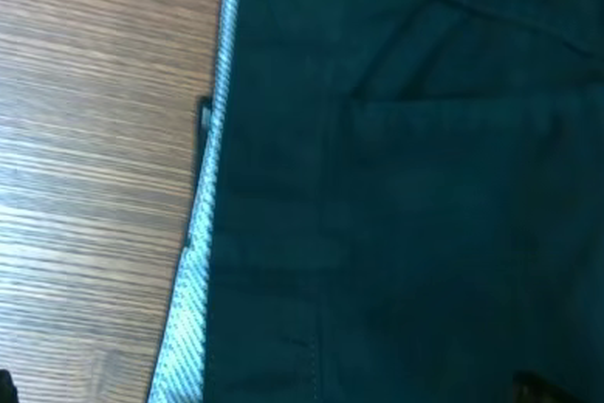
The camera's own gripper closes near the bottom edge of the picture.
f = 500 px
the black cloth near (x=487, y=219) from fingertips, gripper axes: right by 4 in; down by 1 in; forward by 5 in
